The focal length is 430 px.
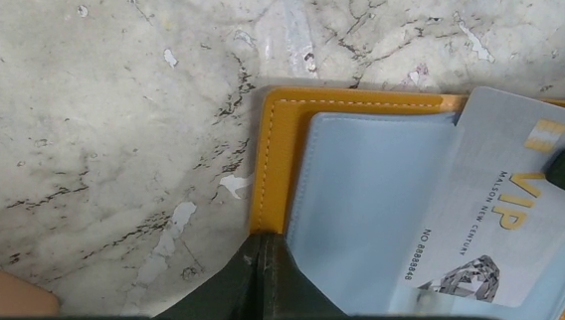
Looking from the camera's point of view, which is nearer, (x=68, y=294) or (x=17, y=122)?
(x=17, y=122)

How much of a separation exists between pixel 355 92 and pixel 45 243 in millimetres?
107

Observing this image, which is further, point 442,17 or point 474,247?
point 474,247

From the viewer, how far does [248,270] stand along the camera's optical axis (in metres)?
0.103

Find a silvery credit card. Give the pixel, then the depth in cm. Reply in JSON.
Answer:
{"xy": [495, 208], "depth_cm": 15.3}

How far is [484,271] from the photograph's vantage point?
0.166m

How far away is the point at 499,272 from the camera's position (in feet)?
0.548

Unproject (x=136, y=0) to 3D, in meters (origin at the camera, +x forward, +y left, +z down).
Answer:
(0.112, 0.037, -0.041)

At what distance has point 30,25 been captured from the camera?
10.9 cm

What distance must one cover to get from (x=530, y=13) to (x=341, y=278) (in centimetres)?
11.1

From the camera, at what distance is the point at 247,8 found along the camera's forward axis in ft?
0.393

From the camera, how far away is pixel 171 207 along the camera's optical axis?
13.8cm

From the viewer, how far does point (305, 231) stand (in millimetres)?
149

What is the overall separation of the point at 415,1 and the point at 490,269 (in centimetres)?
10.6

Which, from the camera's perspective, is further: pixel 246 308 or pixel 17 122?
pixel 17 122

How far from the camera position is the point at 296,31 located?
0.126 meters

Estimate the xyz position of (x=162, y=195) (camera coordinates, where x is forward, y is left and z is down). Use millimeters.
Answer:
(136, 38, 11)

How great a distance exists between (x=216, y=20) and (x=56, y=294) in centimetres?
10.3
